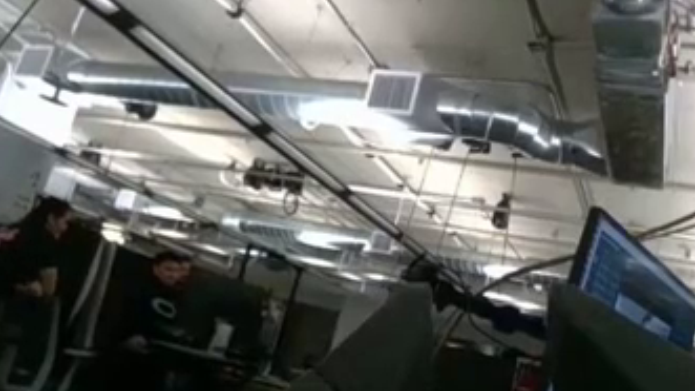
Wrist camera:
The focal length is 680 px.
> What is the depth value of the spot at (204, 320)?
about 448.3 centimetres
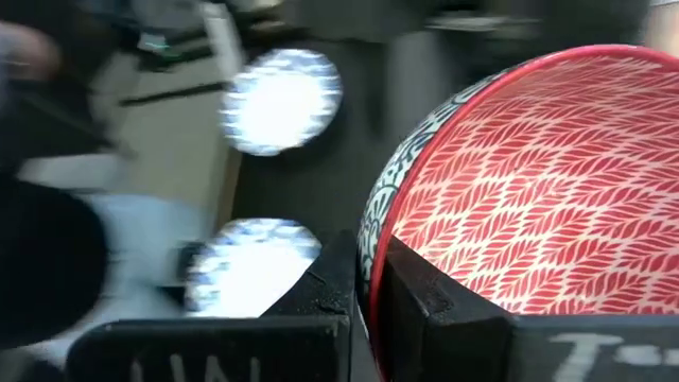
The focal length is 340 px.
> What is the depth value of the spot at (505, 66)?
about 45.9 centimetres
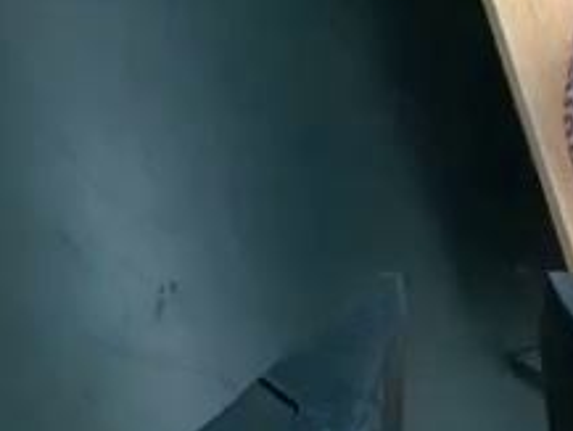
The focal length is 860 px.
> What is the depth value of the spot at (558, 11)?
about 25.7 centimetres
